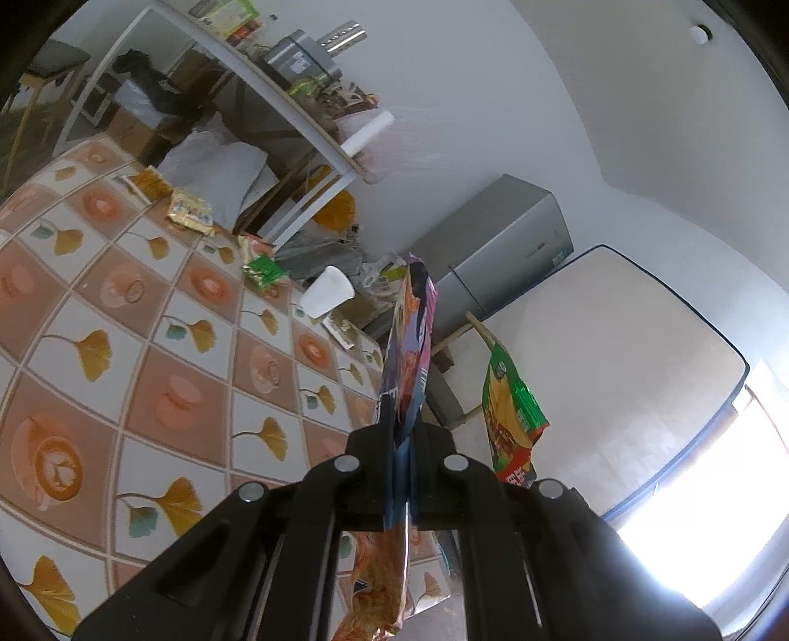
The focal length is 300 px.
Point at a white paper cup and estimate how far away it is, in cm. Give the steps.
Position in the image: (328, 292)
Endpoints: (313, 282), (337, 306)
Apparent span = √((337 − 313)² + (306 − 282)²) = 34 px
Real span ≈ 6.3 cm
Distance from the camera = focal length × real span ÷ apparent span = 300 × 6.3 ÷ 34 = 55.6 cm
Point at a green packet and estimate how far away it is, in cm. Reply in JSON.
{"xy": [264, 269], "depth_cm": 44.6}
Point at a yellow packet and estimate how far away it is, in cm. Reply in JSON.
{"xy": [190, 211], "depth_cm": 36.5}
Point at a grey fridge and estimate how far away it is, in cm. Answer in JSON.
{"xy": [498, 257], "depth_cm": 188.3}
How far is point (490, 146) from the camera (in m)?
1.95
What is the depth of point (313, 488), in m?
0.07
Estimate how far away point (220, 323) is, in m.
0.33
